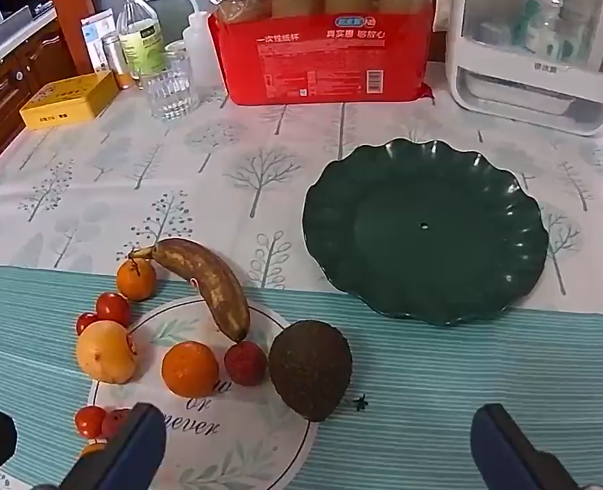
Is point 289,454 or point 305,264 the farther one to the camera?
point 305,264

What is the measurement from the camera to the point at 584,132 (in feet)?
1.68

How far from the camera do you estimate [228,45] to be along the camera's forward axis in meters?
0.52

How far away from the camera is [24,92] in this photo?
1432 millimetres

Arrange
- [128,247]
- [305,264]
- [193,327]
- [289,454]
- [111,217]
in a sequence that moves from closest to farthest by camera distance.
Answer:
1. [289,454]
2. [193,327]
3. [305,264]
4. [128,247]
5. [111,217]

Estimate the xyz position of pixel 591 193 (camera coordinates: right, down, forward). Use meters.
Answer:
(0.358, -0.073, 0.437)

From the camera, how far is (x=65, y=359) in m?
0.36

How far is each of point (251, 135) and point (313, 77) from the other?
0.389ft

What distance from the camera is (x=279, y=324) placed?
14.26 inches

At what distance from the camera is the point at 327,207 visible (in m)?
0.42

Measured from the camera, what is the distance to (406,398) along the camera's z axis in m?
0.31

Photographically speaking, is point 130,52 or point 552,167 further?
point 130,52

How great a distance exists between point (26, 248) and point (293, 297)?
363 millimetres

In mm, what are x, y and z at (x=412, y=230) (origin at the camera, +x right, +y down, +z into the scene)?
(109, -16, 408)

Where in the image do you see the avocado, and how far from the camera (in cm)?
(310,370), 28.0 cm

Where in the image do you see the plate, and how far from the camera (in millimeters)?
(425, 230), 408 millimeters

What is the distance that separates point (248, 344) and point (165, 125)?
0.41m

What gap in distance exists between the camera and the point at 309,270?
0.40m

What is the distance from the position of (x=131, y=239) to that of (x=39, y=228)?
162 mm
